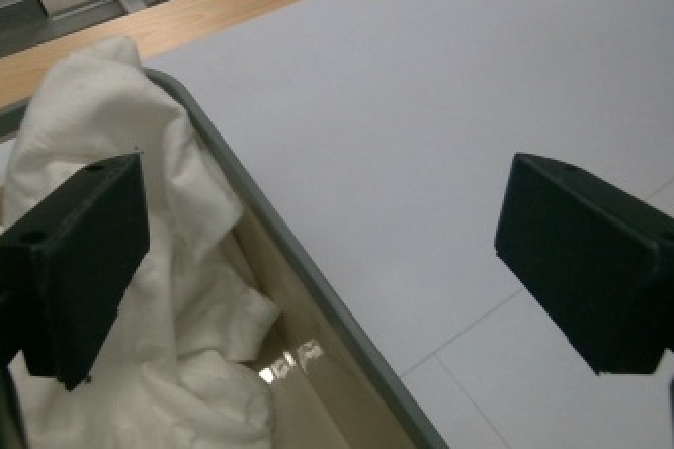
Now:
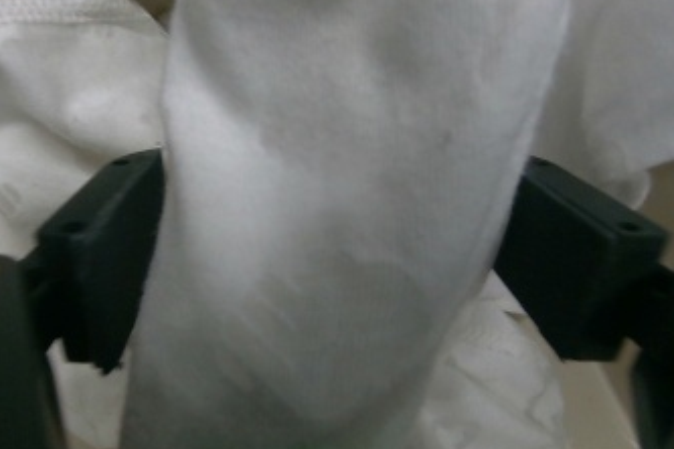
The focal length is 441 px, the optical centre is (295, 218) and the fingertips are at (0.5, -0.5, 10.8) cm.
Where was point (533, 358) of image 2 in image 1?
[239, 381]
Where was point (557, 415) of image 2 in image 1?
[264, 418]
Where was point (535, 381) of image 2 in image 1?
[244, 395]
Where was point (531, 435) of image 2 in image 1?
[245, 431]
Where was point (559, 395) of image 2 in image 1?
[265, 404]
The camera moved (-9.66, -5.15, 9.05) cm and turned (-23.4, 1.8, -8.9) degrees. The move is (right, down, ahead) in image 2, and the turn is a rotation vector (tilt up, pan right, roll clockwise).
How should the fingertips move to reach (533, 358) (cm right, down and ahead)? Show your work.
Match in image 1: (239, 381)
Lens distortion: small
With the camera's turn undone = (239, 381) rotated by (23.4, -1.8, 8.9) degrees = (219, 184)
Shift in x = 219 - 533 = -314 px
Pixels from centre = 219 - 295 = -76 px
Depth = (focal length · move right - pixels from centre · move ahead) / shift = (441 · (-9.66) - (-76) · 9.05) / (-314) = (-4260.06 - (-687.8)) / (-314) = -3572.26 / (-314) = 11.4 cm
Right of the camera = (x - centre x) · depth / focal length = (533 - 295) · 11.4 / 441 = 6.2 cm
Down from the camera = (y - centre y) · depth / focal length = (358 - 218) · 11.4 / 441 = 3.6 cm
From the fingertips = (right, down, depth) - fingertips = (6.2, 3.6, 11.4) - (0.5, -0.5, 10.8) = (5.7, 4.1, 0.6) cm
Between the fingers? no
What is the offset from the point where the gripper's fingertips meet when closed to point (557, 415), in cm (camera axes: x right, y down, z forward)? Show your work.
Match in image 1: (264, 418)
Lens distortion: small
With the camera's turn undone = (264, 418) rotated by (23.4, -1.8, 8.9) degrees = (239, 219)
Shift in x = 239 - 557 = -318 px
Pixels from centre = 239 - 295 = -56 px
Depth = (focal length · move right - pixels from centre · move ahead) / shift = (441 · (-9.66) - (-56) · 9.05) / (-318) = (-4260.06 - (-506.8)) / (-318) = -3753.26 / (-318) = 11.8 cm
Right of the camera = (x - centre x) · depth / focal length = (557 - 295) · 11.8 / 441 = 7.0 cm
Down from the camera = (y - centre y) · depth / focal length = (415 - 218) · 11.8 / 441 = 5.3 cm
From the fingertips = (right, down, depth) - fingertips = (7.0, 5.3, 11.8) - (0.5, -0.5, 10.8) = (6.5, 5.8, 1.0) cm
Between the fingers? no
